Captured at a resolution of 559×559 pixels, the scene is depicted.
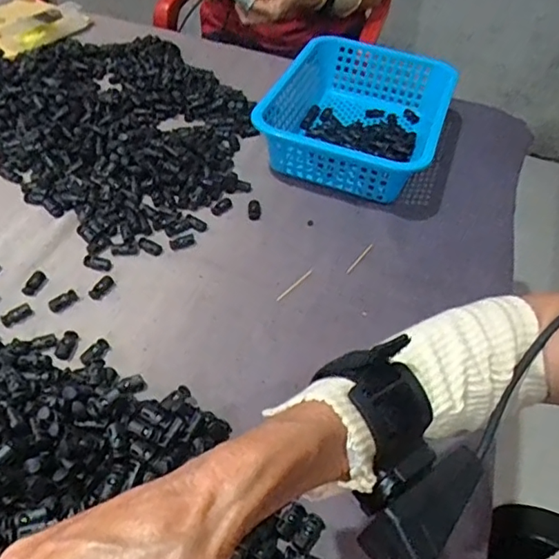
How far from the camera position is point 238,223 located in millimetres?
652

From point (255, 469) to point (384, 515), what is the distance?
2.82 inches

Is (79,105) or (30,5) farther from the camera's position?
(30,5)

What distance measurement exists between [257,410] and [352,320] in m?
0.143

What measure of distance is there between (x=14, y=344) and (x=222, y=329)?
0.617 ft

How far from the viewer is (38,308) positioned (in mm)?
537

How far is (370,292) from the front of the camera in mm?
599

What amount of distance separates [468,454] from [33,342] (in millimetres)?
386

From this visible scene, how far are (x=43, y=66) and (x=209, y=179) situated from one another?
341mm

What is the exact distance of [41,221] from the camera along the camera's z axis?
2.050 ft

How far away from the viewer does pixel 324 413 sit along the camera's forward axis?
0.796ft

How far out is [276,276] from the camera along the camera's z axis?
0.608 metres

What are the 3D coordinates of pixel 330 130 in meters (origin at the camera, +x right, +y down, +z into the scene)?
(0.074, -0.214, 0.794)

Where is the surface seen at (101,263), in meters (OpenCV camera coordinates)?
(-0.187, -0.016, 0.583)

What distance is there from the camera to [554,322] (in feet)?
0.985

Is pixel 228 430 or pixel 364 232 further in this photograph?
pixel 364 232

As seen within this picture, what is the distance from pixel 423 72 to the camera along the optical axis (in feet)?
2.731

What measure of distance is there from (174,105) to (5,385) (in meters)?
0.487

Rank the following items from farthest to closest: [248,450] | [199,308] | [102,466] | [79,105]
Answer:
[79,105] → [199,308] → [102,466] → [248,450]

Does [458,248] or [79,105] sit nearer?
[458,248]

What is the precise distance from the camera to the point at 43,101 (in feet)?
2.389

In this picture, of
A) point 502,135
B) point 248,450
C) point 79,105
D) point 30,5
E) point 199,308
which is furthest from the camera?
point 30,5

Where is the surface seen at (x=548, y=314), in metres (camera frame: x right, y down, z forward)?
(0.149, 0.019, 0.307)
